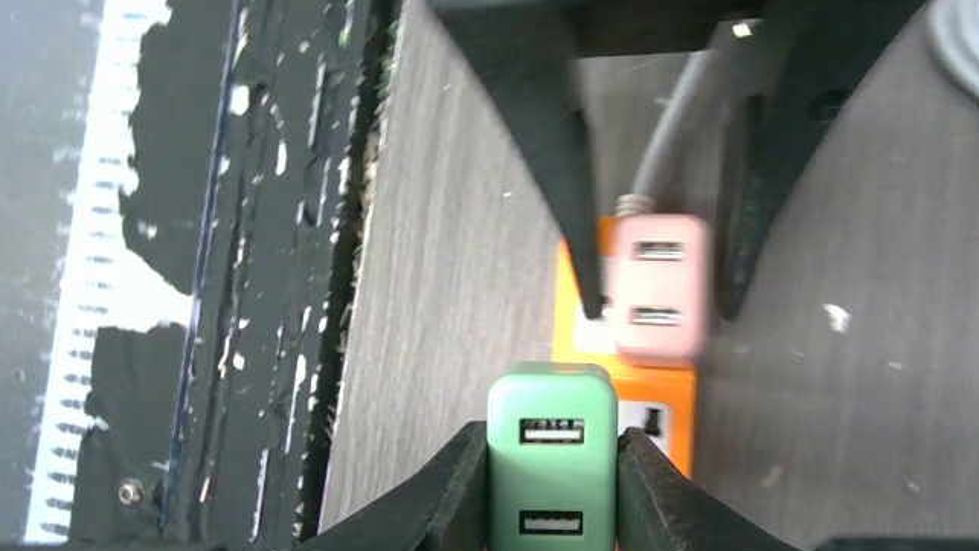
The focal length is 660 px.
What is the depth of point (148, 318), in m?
0.284
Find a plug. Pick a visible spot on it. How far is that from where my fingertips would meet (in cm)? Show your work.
Where the fingertips would meet: at (550, 441), depth ≈ 14.9 cm
Plug: at (659, 280), depth ≈ 18.0 cm
Ahead = object depth − fingertip depth = 18.0 − 14.9 = 3.1 cm
Right of the fingertips ≈ 2.9 cm
Down from the fingertips ≈ -4.0 cm
Distance = √(ahead² + right² + down²) = √(3.1² + 2.9² + (-4.0)²) = 5.8 cm
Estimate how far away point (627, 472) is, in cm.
11.8
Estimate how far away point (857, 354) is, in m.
0.245
